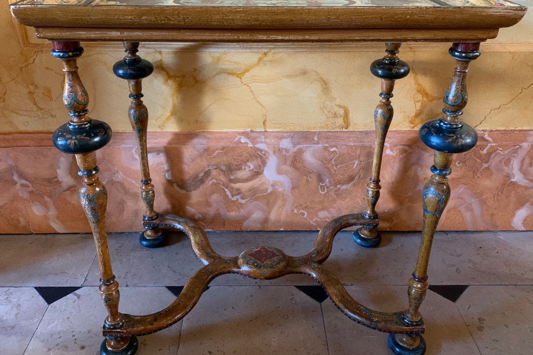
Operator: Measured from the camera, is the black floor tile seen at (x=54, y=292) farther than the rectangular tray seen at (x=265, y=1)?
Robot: yes
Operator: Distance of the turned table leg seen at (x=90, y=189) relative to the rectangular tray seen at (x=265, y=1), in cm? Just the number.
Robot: 46.0
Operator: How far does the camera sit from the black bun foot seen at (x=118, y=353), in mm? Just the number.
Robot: 1220
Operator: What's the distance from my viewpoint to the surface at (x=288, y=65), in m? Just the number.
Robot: 1.464
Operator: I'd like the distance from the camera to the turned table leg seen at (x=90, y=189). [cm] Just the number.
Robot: 110.3
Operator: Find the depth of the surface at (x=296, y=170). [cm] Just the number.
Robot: 155.4
